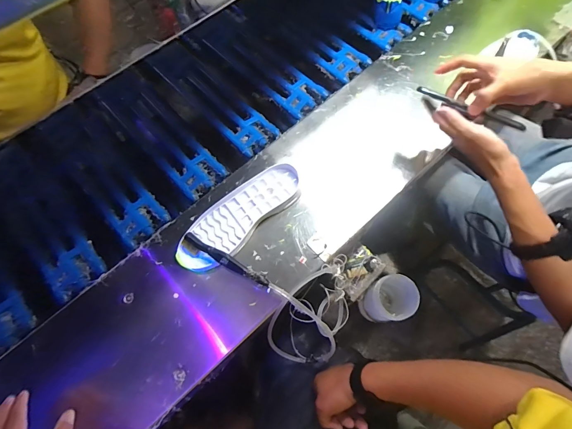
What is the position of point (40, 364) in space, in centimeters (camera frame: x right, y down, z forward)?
(-36.1, 22.2, 50.1)

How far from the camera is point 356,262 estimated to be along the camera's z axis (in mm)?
559

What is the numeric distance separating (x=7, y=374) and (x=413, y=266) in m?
1.105

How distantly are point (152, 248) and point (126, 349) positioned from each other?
158 millimetres

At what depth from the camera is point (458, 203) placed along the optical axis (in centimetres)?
67.5

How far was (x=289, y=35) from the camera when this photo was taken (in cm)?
88.7

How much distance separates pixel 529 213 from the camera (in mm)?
407

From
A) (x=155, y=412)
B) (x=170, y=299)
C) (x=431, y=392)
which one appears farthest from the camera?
(x=170, y=299)

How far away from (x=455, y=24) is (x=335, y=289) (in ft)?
2.082

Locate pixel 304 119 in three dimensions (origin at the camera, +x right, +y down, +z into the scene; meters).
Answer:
(0.039, -0.189, 0.636)

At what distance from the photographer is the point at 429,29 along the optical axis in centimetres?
69.0

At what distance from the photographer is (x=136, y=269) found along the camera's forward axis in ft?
1.803

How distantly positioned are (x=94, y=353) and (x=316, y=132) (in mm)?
522

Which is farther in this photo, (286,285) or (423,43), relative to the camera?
(423,43)

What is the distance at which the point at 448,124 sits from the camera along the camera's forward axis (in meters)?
0.440

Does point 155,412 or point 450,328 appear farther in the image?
point 450,328

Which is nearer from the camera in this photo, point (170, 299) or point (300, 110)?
point (170, 299)

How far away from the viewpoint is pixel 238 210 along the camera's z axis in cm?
56.1

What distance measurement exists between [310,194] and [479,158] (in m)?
0.273

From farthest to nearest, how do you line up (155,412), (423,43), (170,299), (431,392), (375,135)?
1. (423,43)
2. (375,135)
3. (170,299)
4. (155,412)
5. (431,392)

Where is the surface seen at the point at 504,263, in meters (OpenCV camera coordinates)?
(0.426, 0.095, 0.592)

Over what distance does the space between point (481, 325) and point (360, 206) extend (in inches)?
32.27

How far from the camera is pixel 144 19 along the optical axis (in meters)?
0.795
